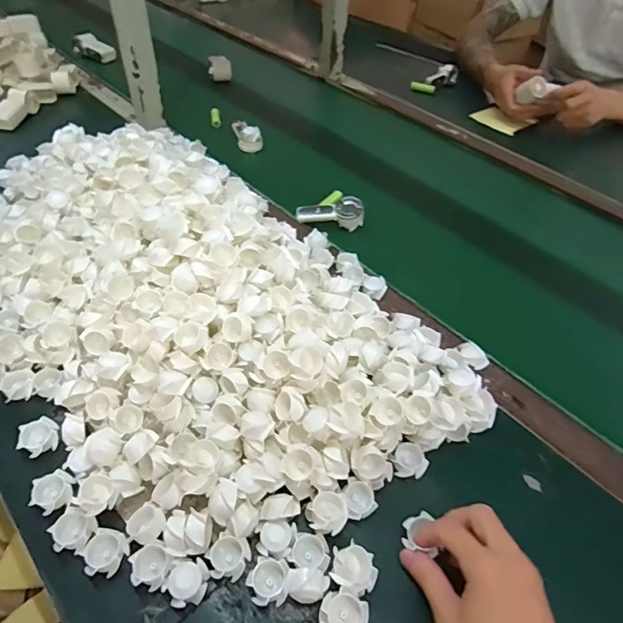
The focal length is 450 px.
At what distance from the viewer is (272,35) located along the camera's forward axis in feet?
5.431

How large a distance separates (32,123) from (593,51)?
1.207m

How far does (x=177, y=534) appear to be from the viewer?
34.7 cm

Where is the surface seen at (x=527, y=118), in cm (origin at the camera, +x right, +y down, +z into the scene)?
(42.8, -38.3, 89.8)

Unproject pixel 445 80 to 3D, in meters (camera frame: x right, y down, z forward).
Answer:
(0.299, -0.514, 1.010)

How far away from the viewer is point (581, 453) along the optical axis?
45.6 cm

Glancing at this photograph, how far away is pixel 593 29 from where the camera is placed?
102.8 cm

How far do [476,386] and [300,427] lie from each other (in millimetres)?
166

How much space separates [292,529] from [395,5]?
7.475 feet

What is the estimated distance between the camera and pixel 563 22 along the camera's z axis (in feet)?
3.412

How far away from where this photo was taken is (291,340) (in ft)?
1.355

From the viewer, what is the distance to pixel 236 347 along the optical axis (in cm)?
42.4

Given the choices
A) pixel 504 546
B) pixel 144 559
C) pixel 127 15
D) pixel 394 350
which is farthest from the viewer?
pixel 127 15

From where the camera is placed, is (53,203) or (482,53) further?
(482,53)

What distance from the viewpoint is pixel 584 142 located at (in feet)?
3.115

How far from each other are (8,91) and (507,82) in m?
0.937

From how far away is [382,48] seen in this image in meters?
1.212

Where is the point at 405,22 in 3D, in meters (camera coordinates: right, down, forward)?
(0.448, -1.377, 2.157)

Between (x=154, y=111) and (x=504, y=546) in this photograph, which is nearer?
(x=504, y=546)

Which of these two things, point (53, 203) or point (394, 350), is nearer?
point (394, 350)

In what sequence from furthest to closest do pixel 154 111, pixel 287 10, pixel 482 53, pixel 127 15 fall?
pixel 287 10
pixel 482 53
pixel 154 111
pixel 127 15

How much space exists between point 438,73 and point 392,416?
904 mm

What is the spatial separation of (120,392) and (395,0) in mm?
2195
